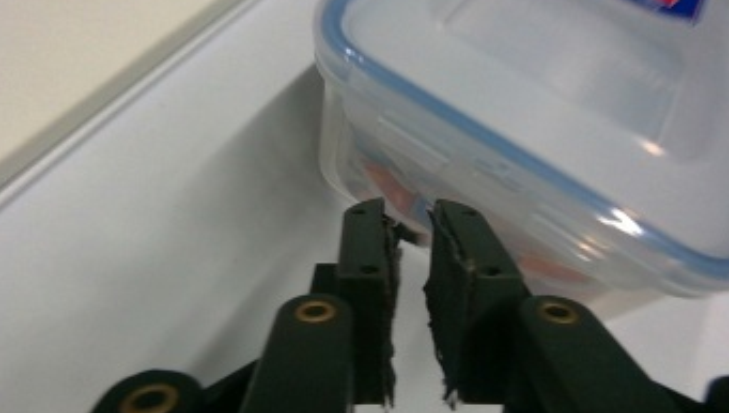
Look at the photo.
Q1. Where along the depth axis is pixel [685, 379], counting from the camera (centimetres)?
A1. approx. 15.8 cm

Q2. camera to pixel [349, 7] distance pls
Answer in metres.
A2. approx. 0.123 m

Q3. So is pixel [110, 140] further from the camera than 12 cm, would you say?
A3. yep

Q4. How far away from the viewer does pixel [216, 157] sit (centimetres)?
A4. approx. 17.5 cm

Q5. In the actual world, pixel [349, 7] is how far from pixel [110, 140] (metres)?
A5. approx. 0.106 m

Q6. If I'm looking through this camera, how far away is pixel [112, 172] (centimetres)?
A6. approx. 16.5 cm

